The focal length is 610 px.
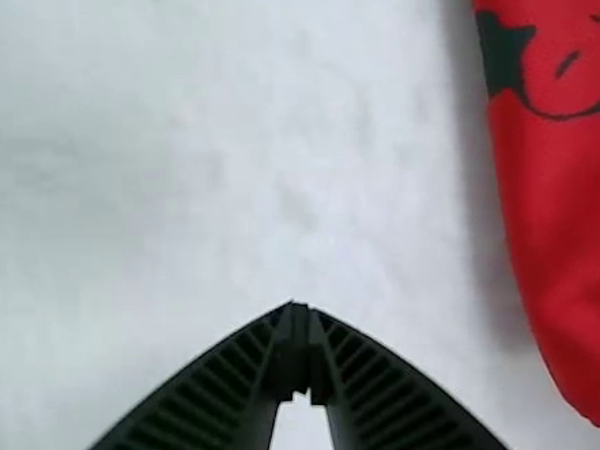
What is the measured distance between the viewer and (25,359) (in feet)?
0.637

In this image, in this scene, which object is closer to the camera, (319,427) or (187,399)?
(187,399)

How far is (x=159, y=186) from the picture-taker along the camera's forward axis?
182 mm

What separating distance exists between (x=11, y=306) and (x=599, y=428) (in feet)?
0.607

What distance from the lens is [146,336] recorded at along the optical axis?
0.191 m

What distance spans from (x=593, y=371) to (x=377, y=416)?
107 mm

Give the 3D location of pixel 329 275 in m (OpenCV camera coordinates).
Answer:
(0.009, 0.015, 0.184)

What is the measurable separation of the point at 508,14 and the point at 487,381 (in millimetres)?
108

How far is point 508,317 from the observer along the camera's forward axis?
0.183 metres

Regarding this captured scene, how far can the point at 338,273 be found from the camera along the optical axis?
0.184m

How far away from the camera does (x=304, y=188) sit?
0.180 metres

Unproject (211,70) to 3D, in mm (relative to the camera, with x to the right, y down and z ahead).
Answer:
(-25, -44, 176)

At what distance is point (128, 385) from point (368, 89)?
11.6 centimetres

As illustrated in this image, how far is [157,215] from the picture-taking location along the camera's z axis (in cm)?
18.4

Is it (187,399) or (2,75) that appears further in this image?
(2,75)

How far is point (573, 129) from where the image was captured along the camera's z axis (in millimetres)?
167

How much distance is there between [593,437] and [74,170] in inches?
7.01

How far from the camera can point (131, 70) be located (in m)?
0.177

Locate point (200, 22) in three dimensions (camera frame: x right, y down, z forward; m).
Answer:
(-0.027, -0.056, 0.174)

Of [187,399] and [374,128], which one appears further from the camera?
[374,128]

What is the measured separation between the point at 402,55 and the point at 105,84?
0.275ft
